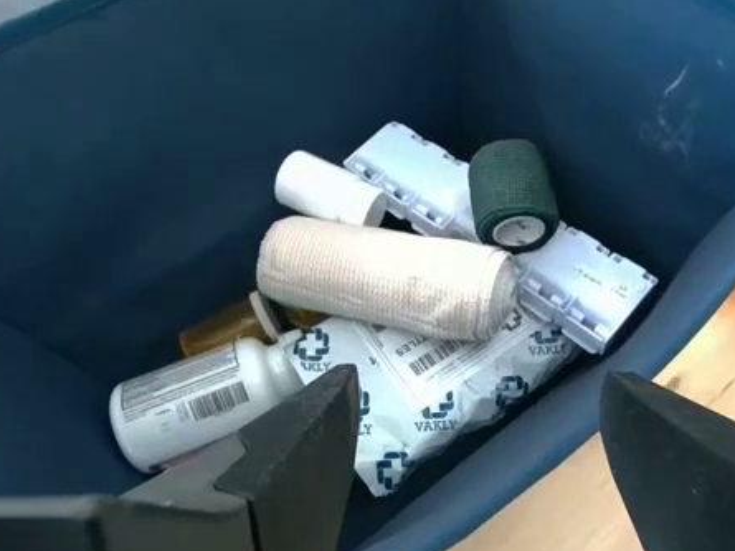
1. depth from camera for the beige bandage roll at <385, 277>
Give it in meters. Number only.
0.311
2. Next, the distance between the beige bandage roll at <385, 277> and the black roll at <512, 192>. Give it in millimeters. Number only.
88
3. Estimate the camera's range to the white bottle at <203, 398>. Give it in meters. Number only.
0.355
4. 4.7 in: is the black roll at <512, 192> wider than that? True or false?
false
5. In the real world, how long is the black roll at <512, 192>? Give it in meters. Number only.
0.069
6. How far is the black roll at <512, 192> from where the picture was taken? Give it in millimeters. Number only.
308
